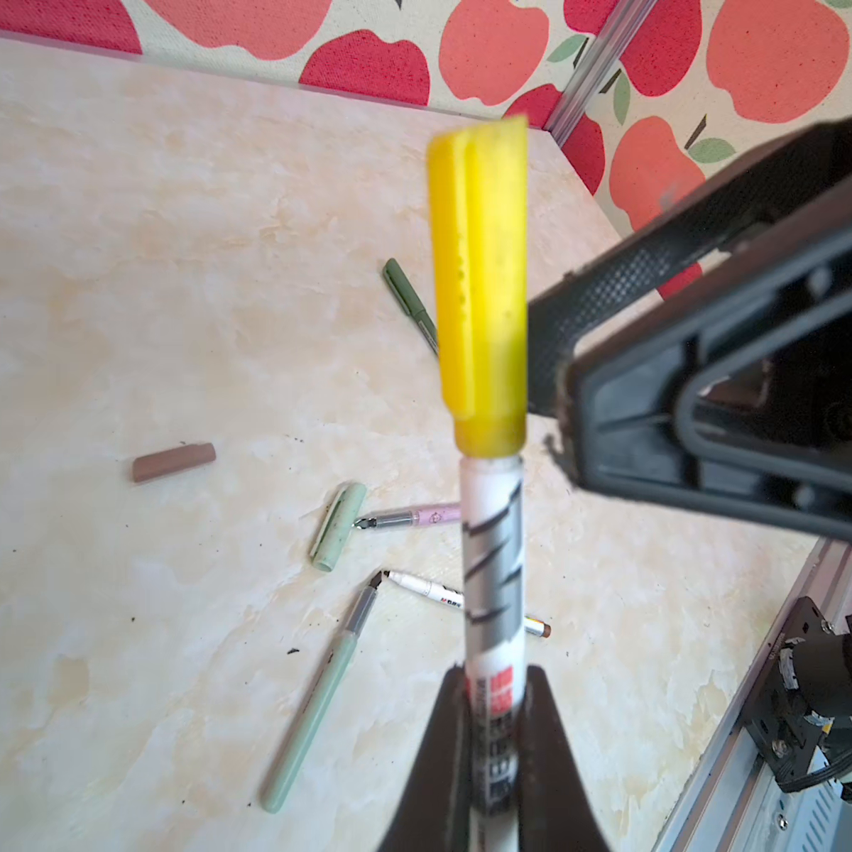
How wide is the yellow cap @ (475,161), so I know how far to open the claw? Use centimeters. Just the number. 1.2
How far from the pale green pen @ (342,646) is the yellow cap @ (475,161)? Use centimeters. Just the number. 28.4
What distance is the yellow cap @ (475,161) from the camera at? Use centimeters. Just the number. 5.6
Which of the two, the pale green pen @ (342,646) or the pink pen @ (423,516), is further from the camera? pink pen
